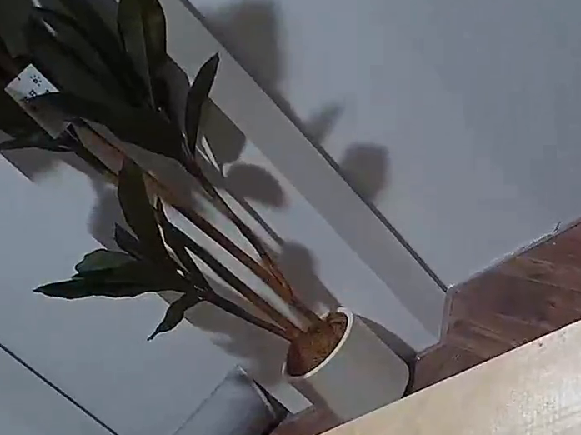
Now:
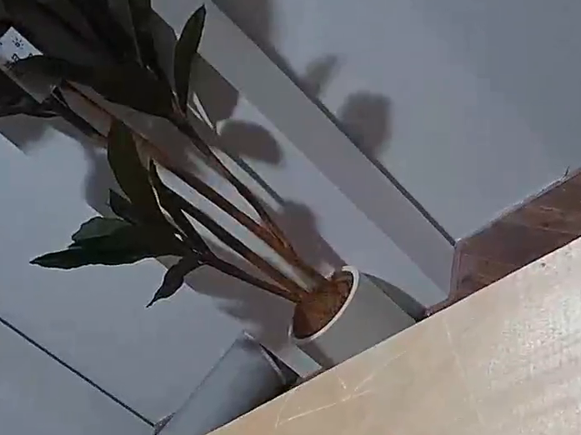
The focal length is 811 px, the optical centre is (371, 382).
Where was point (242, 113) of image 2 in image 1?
[247, 157]
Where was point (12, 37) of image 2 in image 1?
[30, 73]
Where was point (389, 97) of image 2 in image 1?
[388, 147]
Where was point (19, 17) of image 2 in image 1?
[38, 54]
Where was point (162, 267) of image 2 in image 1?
[164, 302]
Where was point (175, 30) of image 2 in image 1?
[188, 76]
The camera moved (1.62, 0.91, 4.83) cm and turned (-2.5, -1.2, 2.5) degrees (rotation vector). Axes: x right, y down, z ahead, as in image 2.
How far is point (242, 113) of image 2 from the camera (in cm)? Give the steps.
Same point in image 1: (247, 157)
Lens distortion: small
Without the rotation = (247, 157) rotated by (2.5, 1.2, -2.5) degrees = (252, 125)
Parallax in y = 125 - 113 = 12 px
Pixels from centre = 125 - 382 = -257 px
Depth = (focal length · move down - pixels from centre · move ahead) / parallax = (811 · 0.91 - (-257) · 4.83) / 12 = (738.01 - (-1241.31)) / 12 = 1979.32 / 12 = 164.9 cm
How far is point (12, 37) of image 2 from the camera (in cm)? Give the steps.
Same point in image 1: (30, 73)
Lens distortion: too large to triangulate
Depth by eye ≈ 140.1 cm
